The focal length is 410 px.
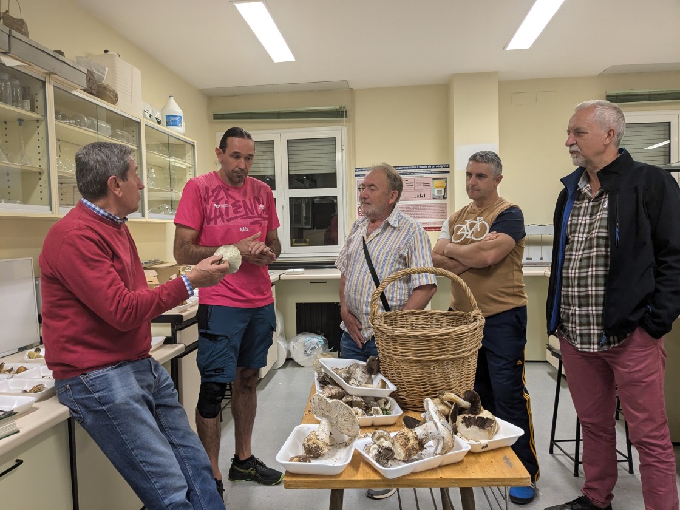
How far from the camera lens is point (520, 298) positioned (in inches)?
73.6

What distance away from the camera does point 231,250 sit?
144cm

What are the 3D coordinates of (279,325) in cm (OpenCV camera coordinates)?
(-61, 71, 421)

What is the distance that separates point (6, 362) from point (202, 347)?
803mm

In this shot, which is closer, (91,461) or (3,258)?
(91,461)

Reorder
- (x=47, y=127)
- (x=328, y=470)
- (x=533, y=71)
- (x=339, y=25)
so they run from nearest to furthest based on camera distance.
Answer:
1. (x=328, y=470)
2. (x=47, y=127)
3. (x=339, y=25)
4. (x=533, y=71)

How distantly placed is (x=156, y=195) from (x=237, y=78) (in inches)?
67.4

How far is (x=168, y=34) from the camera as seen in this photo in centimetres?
314

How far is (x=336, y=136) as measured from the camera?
179 inches

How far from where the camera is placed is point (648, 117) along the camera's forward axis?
13.7 ft

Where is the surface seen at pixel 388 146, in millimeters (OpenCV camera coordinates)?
(524, -1176, 4492)

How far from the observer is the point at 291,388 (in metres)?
3.59

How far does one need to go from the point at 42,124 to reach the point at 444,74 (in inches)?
137

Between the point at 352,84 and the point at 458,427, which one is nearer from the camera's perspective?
the point at 458,427

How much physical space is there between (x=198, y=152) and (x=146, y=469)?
3728 mm

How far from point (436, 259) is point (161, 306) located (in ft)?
4.07

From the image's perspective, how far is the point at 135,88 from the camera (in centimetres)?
270

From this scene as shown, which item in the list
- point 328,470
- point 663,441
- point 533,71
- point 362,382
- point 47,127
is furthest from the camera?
point 533,71

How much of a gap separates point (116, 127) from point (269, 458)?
2.22 metres

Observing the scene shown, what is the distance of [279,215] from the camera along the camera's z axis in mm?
4676

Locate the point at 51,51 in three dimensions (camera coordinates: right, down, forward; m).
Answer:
(-1.31, -0.92, 1.88)

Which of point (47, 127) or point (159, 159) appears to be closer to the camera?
point (47, 127)

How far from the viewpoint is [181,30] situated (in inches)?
121
